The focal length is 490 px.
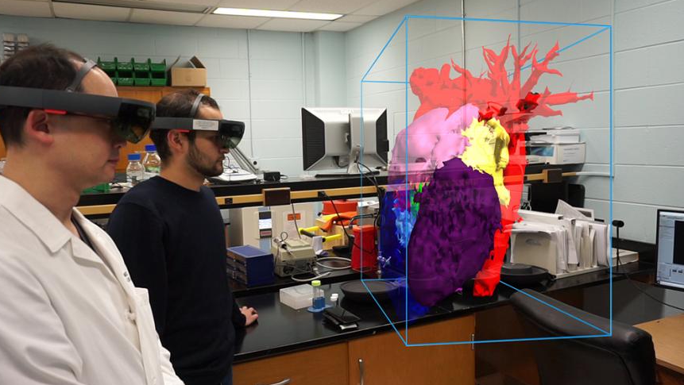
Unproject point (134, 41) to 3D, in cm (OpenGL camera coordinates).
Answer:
(-222, 161, -513)

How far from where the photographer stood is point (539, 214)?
4.31 ft

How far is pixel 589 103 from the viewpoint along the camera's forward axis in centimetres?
120

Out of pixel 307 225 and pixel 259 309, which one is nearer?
pixel 259 309

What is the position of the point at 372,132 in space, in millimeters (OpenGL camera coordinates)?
(148, 297, -2374)

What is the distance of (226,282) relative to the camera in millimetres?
1569

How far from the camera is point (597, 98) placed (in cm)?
119

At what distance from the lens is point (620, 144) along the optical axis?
2.86m

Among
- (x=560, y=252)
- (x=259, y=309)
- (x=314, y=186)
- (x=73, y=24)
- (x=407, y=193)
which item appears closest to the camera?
(x=407, y=193)

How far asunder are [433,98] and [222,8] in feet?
13.1

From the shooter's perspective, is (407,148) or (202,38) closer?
(407,148)

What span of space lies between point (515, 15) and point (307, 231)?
7.59ft

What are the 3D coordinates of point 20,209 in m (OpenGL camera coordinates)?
(-0.48, -0.02, -0.73)

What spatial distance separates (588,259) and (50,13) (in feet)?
16.7

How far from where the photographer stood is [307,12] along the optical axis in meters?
4.90

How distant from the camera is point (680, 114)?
2.62m

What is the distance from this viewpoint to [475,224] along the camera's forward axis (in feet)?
4.26

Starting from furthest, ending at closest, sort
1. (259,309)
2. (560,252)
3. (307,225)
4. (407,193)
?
(307,225)
(259,309)
(560,252)
(407,193)

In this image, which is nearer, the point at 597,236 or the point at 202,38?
the point at 597,236

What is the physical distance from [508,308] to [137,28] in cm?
489

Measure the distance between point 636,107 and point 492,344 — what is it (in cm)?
159

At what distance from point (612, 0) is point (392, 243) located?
7.81ft

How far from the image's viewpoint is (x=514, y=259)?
1.39 m
